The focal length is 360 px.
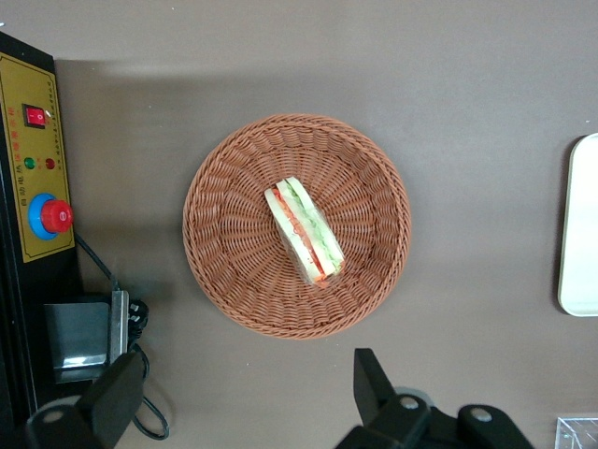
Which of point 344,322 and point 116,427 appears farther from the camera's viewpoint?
point 344,322

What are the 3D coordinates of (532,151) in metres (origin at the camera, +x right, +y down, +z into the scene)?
(0.322, -0.109, 0.503)

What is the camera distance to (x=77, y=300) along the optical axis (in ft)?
1.521

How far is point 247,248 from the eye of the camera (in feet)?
1.668

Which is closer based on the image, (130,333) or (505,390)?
(130,333)

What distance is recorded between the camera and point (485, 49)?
18.98 inches

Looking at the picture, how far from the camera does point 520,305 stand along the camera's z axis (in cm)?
53.7

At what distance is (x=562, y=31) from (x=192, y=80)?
1.630 feet

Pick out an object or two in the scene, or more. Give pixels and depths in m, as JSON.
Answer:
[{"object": "sandwich", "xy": [304, 233], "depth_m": 0.426}, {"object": "wicker basket", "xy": [223, 271], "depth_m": 0.504}]

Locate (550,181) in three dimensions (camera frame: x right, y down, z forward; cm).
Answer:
(35.3, -6.7, 51.0)

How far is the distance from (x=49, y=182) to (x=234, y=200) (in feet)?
0.757

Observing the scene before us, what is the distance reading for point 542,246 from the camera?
1.718ft

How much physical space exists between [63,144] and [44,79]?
0.080m

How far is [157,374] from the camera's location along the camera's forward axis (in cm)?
55.0

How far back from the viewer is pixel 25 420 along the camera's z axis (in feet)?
1.360

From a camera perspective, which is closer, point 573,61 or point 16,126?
point 16,126

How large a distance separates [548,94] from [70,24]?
64.7cm

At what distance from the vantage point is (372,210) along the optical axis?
501mm
